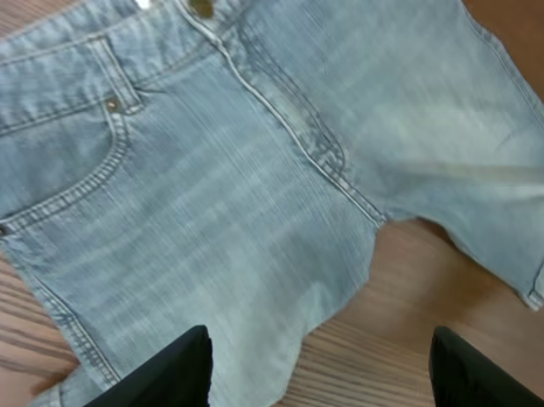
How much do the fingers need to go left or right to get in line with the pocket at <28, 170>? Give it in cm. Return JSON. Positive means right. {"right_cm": -20.0}
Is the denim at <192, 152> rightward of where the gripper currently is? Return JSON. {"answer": false}
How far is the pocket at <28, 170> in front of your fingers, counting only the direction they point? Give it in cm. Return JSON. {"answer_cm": 16.8}
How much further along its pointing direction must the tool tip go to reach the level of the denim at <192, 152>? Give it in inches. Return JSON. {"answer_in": 8.3}
